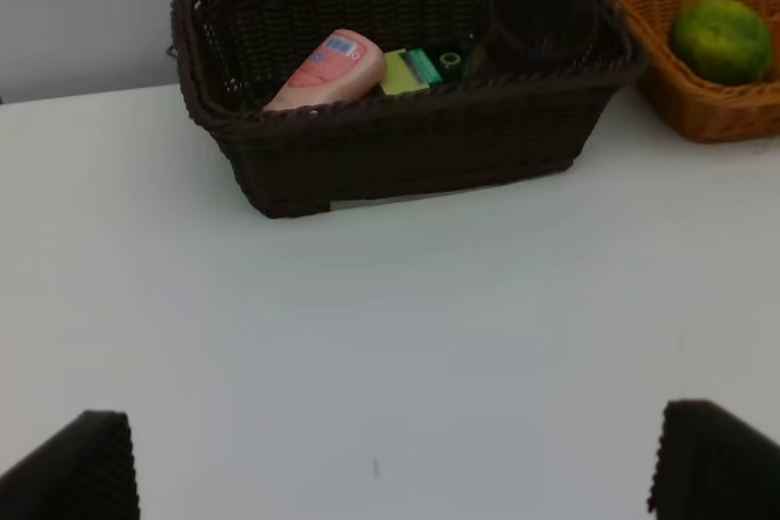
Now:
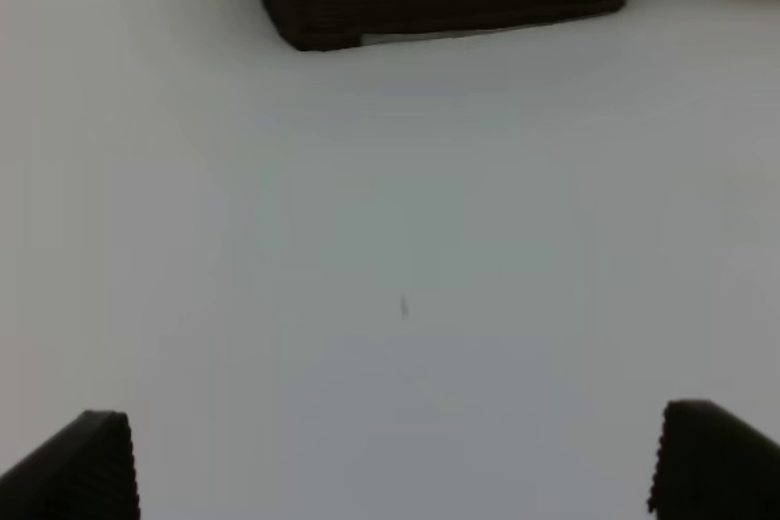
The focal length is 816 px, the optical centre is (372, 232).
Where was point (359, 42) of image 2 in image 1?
[327, 208]
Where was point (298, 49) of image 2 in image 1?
[269, 217]
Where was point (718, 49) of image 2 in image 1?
[663, 202]
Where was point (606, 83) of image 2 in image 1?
[562, 238]
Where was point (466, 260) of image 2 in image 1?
[440, 419]
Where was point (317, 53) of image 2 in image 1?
[288, 219]
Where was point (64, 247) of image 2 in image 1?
[42, 427]
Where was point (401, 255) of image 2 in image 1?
[377, 418]
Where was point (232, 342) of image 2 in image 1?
[211, 518]
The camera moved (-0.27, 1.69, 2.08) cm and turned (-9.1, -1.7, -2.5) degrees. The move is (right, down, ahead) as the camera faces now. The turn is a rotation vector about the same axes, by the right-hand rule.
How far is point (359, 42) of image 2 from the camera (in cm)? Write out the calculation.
Same point in image 1: (327, 208)
Lens distortion: small
Corrected for the turn = (327, 208) rotated by (9.1, 1.7, 2.5) degrees = (355, 75)
Shift in y = 75 - 42 = 33 px
Pixels from centre = 75 - 232 = -157 px
Depth = (focal length * move down - pixels from centre * move ahead) / shift = (816 * 1.69 - (-157) * 2.08) / 33 = (1379.04 - (-326.56)) / 33 = 1705.6 / 33 = 51.7 cm
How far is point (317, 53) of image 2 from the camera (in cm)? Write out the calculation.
Same point in image 1: (288, 219)
Lens distortion: small
Corrected for the turn = (288, 219) rotated by (9.1, 1.7, 2.5) degrees = (315, 85)
Shift in y = 85 - 53 = 32 px
Pixels from centre = 85 - 232 = -147 px
Depth = (focal length * move down - pixels from centre * move ahead) / shift = (816 * 1.69 - (-147) * 2.08) / 32 = (1379.04 - (-305.76)) / 32 = 1684.8 / 32 = 52.6 cm
